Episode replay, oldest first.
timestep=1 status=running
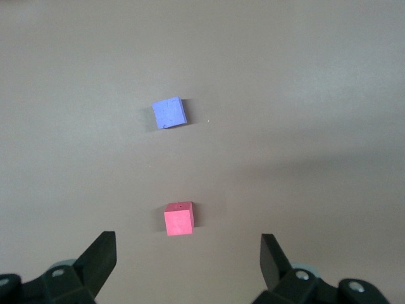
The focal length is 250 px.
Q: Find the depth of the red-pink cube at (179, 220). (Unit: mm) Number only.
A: 576
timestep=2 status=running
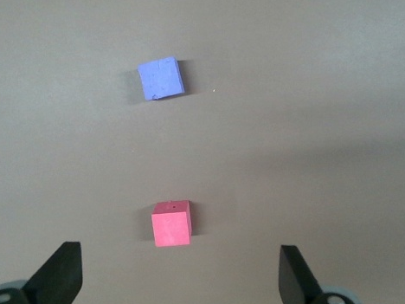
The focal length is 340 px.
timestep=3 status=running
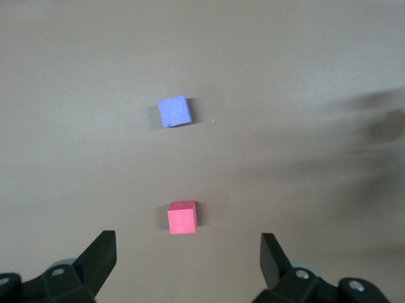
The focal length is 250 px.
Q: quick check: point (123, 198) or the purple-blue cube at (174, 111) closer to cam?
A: purple-blue cube at (174, 111)
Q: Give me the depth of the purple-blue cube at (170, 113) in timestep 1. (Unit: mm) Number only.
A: 545
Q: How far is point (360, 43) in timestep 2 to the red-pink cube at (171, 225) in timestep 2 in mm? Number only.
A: 455
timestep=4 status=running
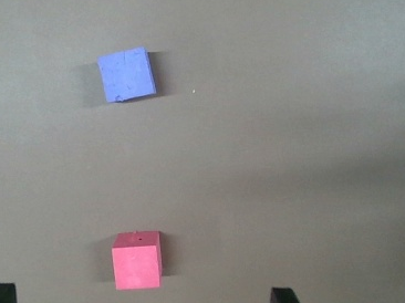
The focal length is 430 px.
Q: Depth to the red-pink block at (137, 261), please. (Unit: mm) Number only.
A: 570
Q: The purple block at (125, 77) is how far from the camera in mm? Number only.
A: 538
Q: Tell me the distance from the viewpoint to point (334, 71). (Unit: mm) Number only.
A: 604
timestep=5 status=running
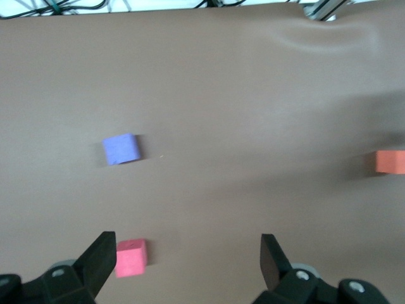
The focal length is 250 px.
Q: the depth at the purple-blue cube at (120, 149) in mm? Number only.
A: 540
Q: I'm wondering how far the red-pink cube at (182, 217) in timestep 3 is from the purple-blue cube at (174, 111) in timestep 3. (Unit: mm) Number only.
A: 246
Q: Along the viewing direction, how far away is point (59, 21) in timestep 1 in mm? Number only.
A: 575
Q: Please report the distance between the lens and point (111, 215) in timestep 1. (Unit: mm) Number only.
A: 635
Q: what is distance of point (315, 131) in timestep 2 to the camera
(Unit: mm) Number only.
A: 602
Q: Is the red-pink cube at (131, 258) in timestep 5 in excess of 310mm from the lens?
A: yes
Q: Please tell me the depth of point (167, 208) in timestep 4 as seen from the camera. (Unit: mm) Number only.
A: 618
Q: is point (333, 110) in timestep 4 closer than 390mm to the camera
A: no
